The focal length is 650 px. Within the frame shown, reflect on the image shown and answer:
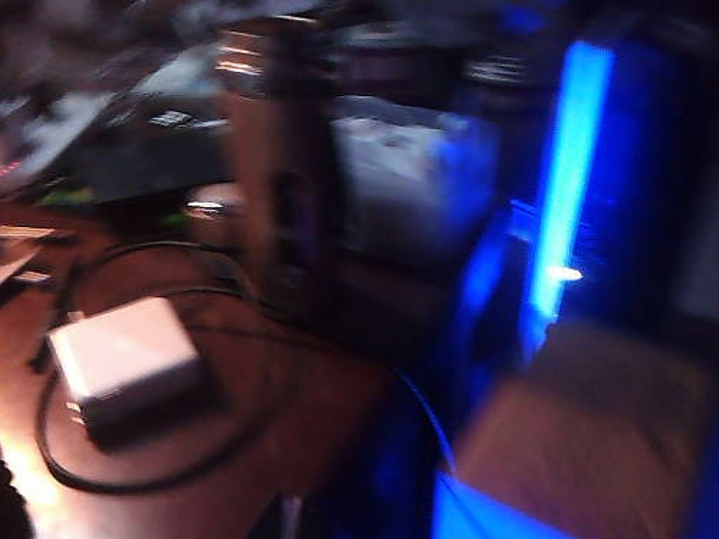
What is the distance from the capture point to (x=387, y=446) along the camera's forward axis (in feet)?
1.454

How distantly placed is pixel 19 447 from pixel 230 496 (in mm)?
143

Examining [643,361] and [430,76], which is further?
[430,76]

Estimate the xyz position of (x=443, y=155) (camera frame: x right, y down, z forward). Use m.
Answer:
(0.068, -0.092, 0.529)

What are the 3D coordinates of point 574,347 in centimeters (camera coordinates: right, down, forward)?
(14.2, 5.1, 43.6)

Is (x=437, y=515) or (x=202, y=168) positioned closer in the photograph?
(x=437, y=515)

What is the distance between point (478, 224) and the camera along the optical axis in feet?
2.025

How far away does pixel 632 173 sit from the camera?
0.636 m

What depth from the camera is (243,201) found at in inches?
18.91

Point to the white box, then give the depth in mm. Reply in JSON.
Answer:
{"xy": [124, 361], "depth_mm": 429}

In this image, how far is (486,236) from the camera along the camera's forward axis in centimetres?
60.8

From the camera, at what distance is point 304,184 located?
453mm

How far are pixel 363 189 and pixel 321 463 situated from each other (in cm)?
24.0

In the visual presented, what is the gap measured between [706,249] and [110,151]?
1859mm

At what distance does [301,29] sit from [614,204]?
0.383 metres

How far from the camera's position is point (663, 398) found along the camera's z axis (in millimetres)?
397

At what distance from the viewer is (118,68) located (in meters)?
0.942

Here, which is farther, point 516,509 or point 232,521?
point 232,521
